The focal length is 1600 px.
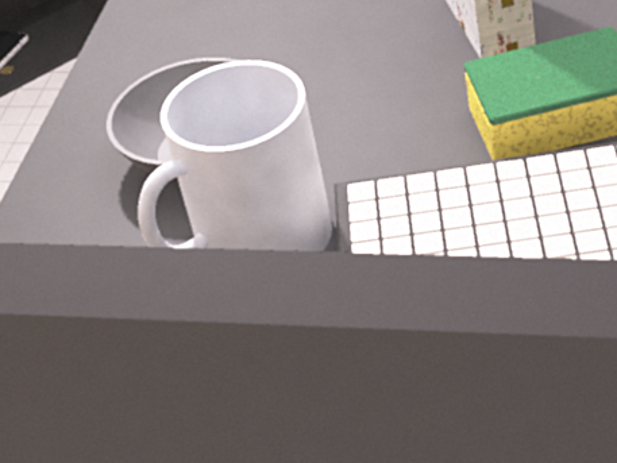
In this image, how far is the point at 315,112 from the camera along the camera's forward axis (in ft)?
3.64

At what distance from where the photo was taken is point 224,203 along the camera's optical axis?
94.8 centimetres

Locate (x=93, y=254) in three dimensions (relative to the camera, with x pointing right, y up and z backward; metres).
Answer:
(-0.043, -0.005, -0.319)

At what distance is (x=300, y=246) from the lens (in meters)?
0.98

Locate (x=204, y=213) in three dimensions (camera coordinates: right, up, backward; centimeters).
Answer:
(-6.2, 1.1, -96.3)

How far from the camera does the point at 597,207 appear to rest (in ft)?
3.17

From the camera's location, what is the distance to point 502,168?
3.294 ft

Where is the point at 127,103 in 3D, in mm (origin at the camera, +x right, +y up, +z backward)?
(-124, 88, -1098)

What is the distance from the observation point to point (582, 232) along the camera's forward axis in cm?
95.1

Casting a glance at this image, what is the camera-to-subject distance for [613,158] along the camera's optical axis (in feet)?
3.26

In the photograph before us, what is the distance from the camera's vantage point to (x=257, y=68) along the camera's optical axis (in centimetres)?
98.1

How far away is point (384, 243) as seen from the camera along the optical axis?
970mm
